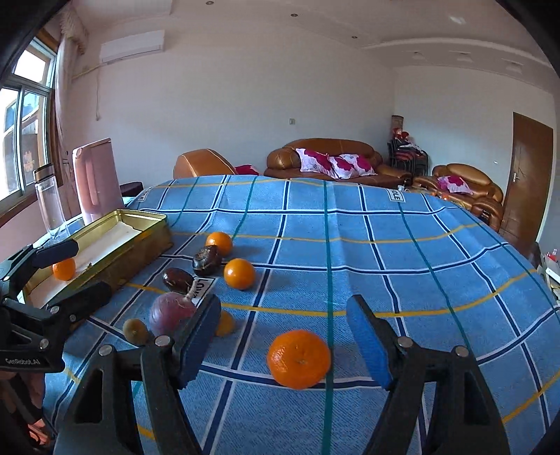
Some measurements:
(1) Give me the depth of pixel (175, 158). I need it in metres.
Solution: 2.162 metres
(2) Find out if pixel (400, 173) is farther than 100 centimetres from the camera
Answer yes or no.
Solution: yes
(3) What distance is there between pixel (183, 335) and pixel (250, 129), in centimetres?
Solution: 280.4 centimetres
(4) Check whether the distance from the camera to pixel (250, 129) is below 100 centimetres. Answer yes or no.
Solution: no
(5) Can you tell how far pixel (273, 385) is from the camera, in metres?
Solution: 0.139 metres
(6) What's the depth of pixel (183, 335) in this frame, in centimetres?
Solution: 7.5 centimetres
